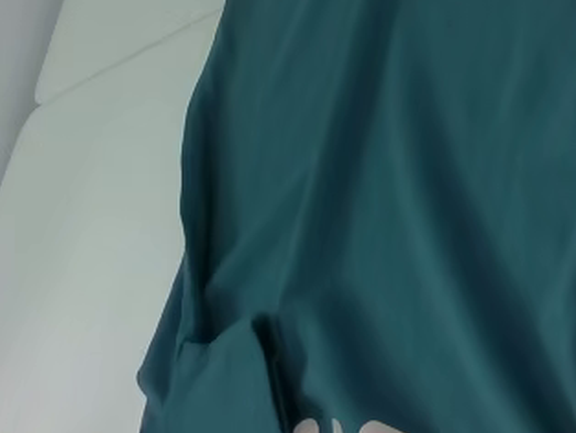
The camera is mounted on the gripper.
Prompt: I want to know how far pixel x=468, y=114 is from pixel x=558, y=158. (Unit: centimeters) Digits only.
Response: 5.9

Prompt: Compare pixel x=543, y=417 with pixel x=468, y=114: which one is closer to the camera?
Response: pixel x=543, y=417

Prompt: So how far away from us is pixel x=532, y=144 in this picture? (Unit: centimeters) Digits only.
Response: 41.6

Prompt: Depth ordering question: pixel x=277, y=66 in front of pixel x=558, y=158 relative to the camera?
Response: No

Prompt: Along the viewing direction, how far away is pixel x=307, y=400? (Unit: centimeters) Digits only.
Response: 46.7

Prompt: Say the depth of pixel x=129, y=46. (Unit: centimeters) Digits only.
Response: 81.6

Prompt: Straight-line distance, pixel x=277, y=66 to pixel x=543, y=417? (Unit: centimeters) Digits only.
Response: 29.0

Prompt: How much is the distance from pixel x=129, y=46 to pixel x=532, y=144? (Unit: centimeters) Digits only.
Response: 46.2

